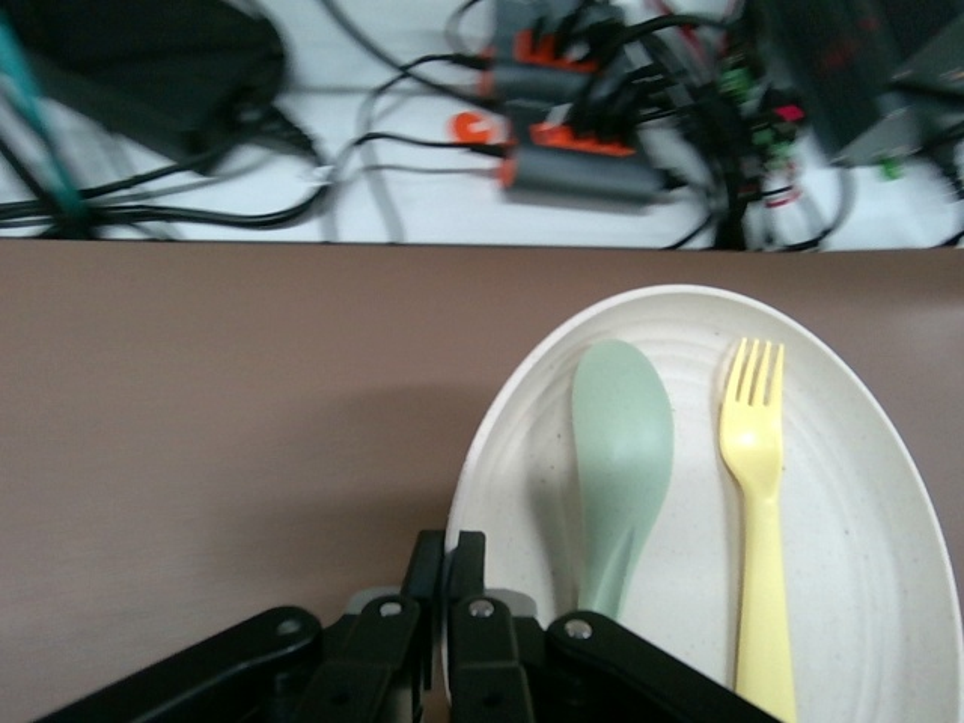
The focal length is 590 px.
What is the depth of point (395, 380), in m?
0.282
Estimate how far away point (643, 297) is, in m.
0.182
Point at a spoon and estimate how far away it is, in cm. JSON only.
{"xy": [621, 452], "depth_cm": 17.2}
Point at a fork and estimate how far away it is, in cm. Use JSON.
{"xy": [756, 497], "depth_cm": 18.8}
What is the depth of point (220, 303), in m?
0.272
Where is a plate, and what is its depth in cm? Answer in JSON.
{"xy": [859, 497], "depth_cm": 19.7}
